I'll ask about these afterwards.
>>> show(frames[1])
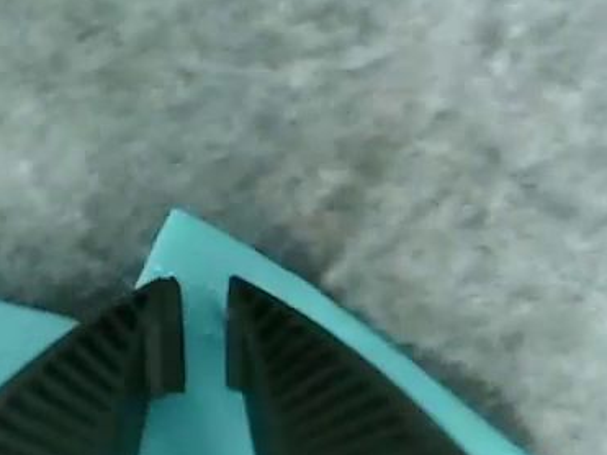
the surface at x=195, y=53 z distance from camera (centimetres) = 13.0
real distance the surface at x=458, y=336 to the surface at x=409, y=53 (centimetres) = 6.0
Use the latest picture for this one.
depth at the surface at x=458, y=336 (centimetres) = 15.8
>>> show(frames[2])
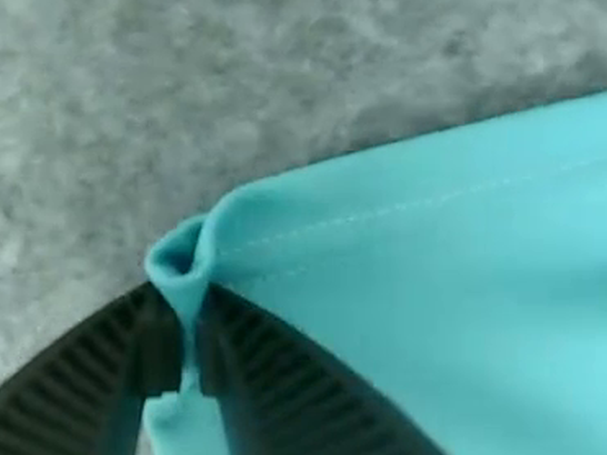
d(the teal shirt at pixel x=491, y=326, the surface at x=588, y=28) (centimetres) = 5.3
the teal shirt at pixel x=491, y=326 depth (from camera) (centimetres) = 13.5
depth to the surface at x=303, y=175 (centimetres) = 12.6
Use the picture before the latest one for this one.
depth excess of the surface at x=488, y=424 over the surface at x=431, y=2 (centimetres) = 3.5
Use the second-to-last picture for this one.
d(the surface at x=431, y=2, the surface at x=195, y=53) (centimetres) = 4.2
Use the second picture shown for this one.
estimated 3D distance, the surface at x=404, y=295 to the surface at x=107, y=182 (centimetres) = 5.6
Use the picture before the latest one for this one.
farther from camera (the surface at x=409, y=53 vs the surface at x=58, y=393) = surface at x=409, y=53
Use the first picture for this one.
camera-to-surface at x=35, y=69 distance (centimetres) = 12.8
